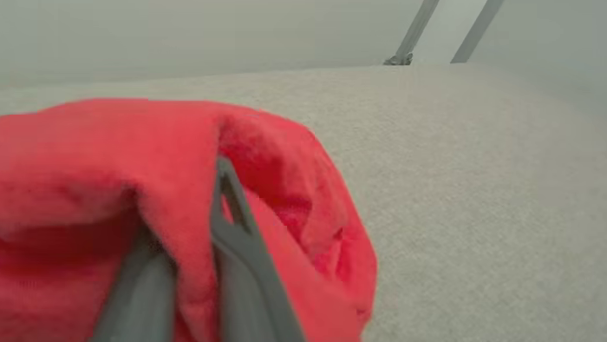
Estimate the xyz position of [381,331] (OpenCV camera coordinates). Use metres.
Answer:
(0.034, 0.072, 0.206)

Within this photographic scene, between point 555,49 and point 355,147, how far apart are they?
2.450 feet

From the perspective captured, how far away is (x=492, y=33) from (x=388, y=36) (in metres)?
0.226

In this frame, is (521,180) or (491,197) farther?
(521,180)

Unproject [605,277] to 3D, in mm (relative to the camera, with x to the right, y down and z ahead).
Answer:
(186, 66, 311)

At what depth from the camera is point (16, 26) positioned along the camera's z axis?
1.517 ft

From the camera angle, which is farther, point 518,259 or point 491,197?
point 491,197

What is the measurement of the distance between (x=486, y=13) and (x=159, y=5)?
28.09 inches

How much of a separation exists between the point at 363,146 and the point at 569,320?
0.155 meters

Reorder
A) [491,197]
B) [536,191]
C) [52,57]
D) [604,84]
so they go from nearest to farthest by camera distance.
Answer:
[491,197] < [536,191] < [52,57] < [604,84]

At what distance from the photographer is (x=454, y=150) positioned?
38.1 cm

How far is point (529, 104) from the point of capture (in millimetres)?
565

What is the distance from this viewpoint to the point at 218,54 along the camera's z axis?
742 millimetres

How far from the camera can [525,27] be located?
937 mm

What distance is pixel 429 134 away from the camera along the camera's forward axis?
389 millimetres

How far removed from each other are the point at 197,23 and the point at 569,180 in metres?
0.528

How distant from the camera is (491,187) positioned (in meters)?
0.351

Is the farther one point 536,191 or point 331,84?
point 331,84

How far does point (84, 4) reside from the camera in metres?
0.509

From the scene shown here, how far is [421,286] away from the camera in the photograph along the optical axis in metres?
0.238

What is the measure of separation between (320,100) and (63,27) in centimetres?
38.0

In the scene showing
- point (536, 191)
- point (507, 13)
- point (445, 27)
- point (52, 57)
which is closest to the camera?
point (536, 191)

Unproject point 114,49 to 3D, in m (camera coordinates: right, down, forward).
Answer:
(-0.280, -0.184, 0.586)
